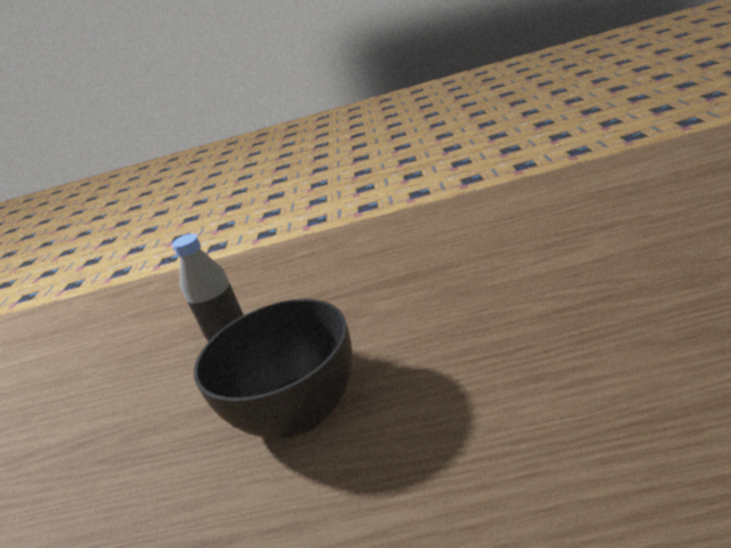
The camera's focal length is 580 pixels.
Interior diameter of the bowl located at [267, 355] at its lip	15.5 cm
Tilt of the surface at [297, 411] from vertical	12°
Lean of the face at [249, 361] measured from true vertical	23°
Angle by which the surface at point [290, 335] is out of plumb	18°
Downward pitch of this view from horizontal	29°
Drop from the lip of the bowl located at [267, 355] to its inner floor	8.4 cm
